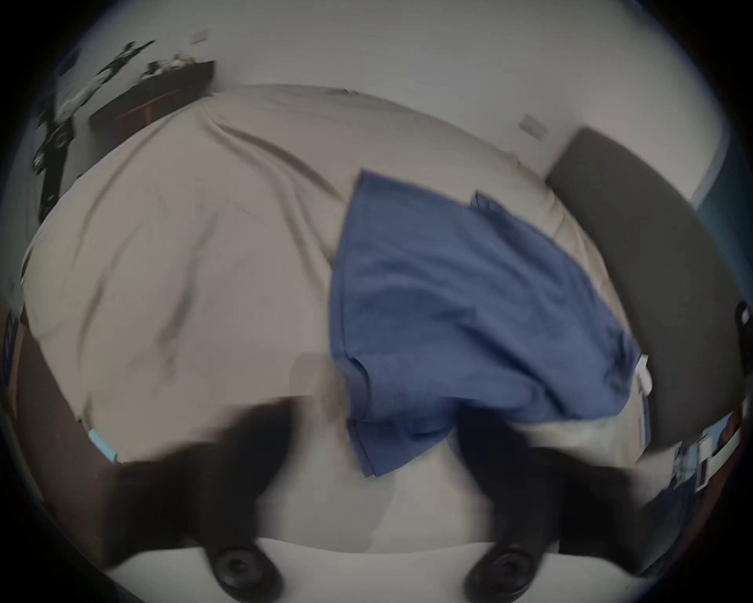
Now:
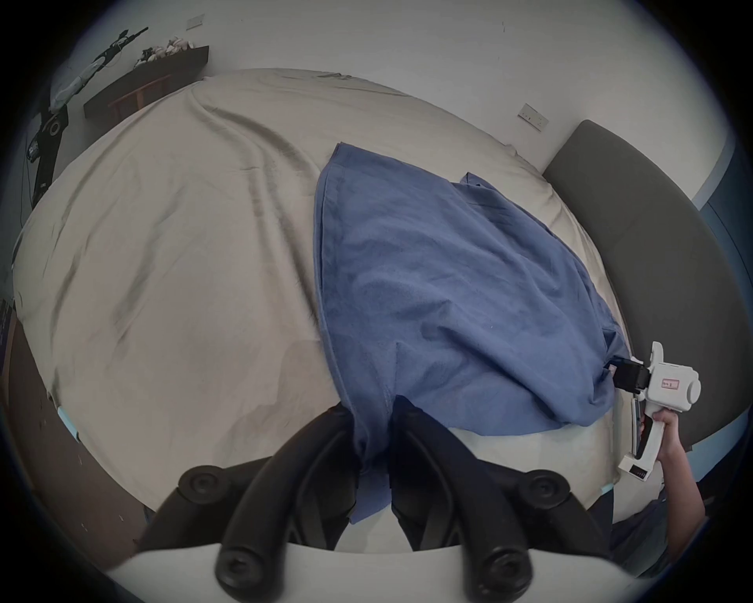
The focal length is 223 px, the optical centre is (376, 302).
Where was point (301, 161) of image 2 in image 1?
[330, 190]
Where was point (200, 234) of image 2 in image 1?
[244, 263]
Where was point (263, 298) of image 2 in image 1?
[317, 324]
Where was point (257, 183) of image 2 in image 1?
[292, 211]
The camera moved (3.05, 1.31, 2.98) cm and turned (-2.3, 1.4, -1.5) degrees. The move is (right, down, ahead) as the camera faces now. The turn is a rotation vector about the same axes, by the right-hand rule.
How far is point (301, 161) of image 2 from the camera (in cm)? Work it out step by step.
In image 1: (330, 190)
Lens distortion: too large to triangulate
Depth ≈ 24.4 cm
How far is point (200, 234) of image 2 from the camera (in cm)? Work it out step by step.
In image 1: (244, 263)
Lens distortion: too large to triangulate
Depth ≈ 16.4 cm
